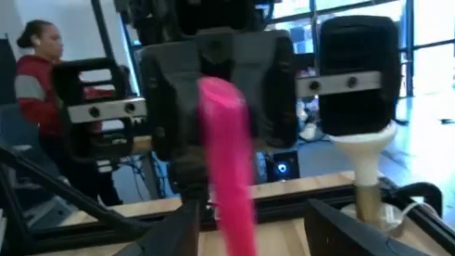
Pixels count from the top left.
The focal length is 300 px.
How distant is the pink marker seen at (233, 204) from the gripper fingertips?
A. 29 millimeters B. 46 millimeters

A

